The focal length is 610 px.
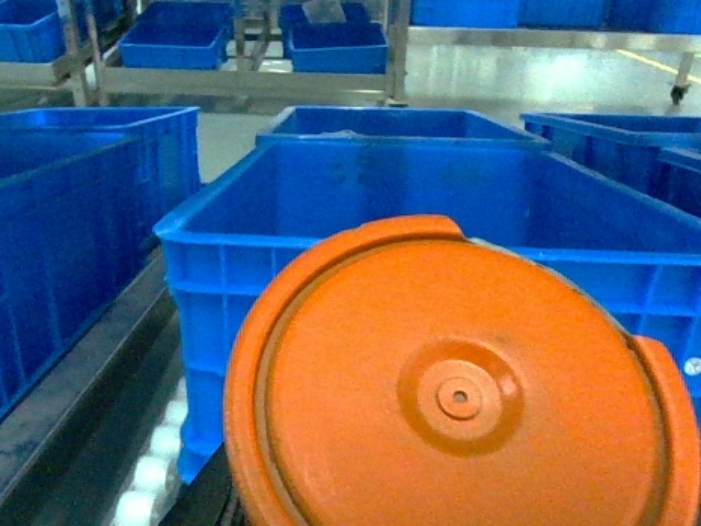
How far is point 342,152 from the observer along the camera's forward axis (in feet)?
2.267

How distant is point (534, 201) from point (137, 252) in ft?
1.519

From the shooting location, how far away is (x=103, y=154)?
605 millimetres

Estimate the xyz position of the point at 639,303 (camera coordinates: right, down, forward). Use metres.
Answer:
(0.151, 0.022, 0.324)

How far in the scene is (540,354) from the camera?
0.065 m

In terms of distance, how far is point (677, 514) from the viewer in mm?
60

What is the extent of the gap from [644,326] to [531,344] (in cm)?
29.9

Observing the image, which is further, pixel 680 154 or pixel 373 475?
pixel 680 154

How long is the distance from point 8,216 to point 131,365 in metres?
0.160

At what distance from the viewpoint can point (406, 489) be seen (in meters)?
0.061

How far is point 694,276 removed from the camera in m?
0.317

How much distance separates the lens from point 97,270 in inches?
23.56

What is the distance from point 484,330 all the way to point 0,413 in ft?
1.438

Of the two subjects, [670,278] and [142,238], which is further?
[142,238]

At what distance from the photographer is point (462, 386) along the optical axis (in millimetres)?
63

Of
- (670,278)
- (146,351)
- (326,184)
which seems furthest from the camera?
(326,184)

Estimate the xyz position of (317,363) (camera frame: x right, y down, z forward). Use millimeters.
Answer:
(-4, 11, 63)

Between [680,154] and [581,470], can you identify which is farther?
[680,154]

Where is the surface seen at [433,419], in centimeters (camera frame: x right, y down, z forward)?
(0.9, 1.6, 6.2)

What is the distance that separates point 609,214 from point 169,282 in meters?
0.353

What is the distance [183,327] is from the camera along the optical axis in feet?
1.074

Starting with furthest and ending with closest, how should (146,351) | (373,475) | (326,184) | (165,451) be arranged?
(326,184) → (146,351) → (165,451) → (373,475)

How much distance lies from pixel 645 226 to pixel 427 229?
40.9cm
